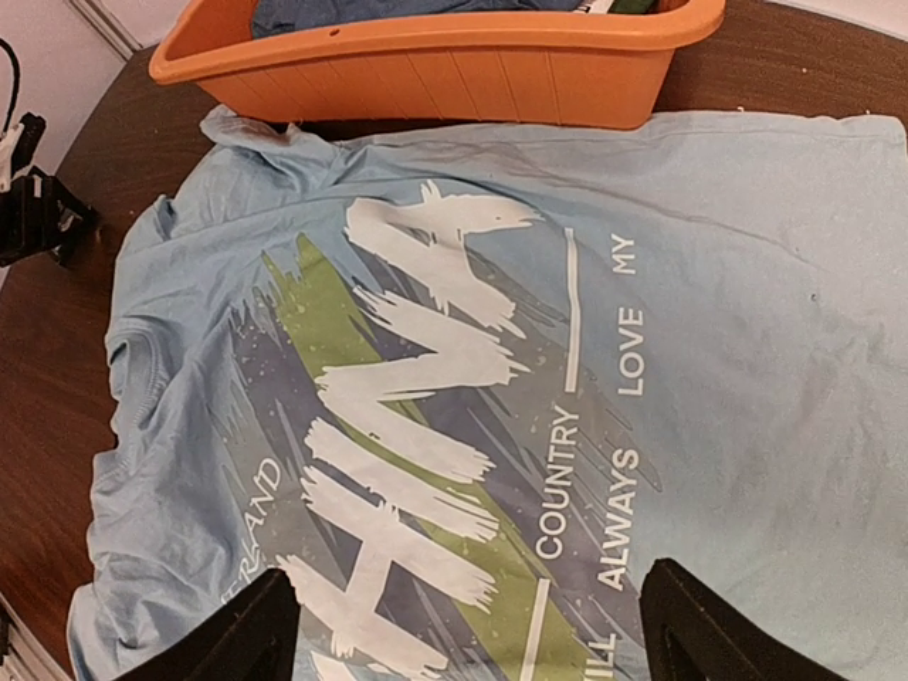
What tool-frame translation puts the tip on the orange bin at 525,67 in cm?
right by 3.1 cm, up by 12.6 cm, forward by 19.9 cm
How far forward must the end effector still travel before its fingertips draw even with the T-shirt at 451,375 in cm?
roughly 15.4 cm
If I wanted my jaws lined up with the T-shirt at 451,375, how far would I slide sideways in cm?
left by 0.7 cm
